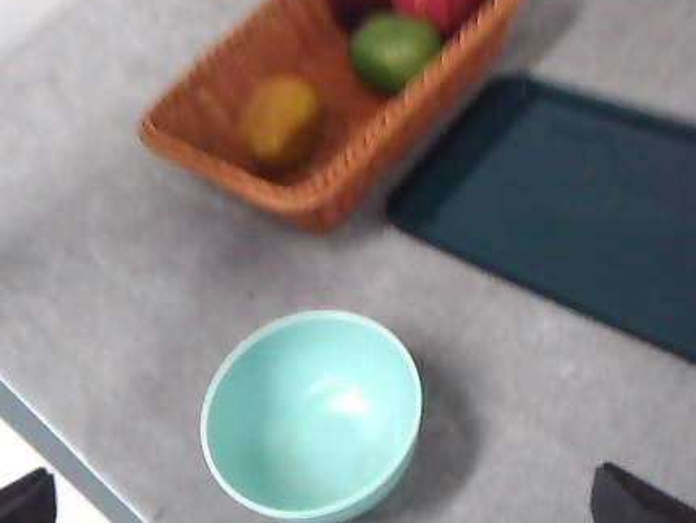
To centre the dark tray at column 635, row 225 in the photo, should the camera be panned left or right?
right
After a quarter turn to the left, which edge would the dark tray at column 635, row 225 be closer to, the bottom or top?
top
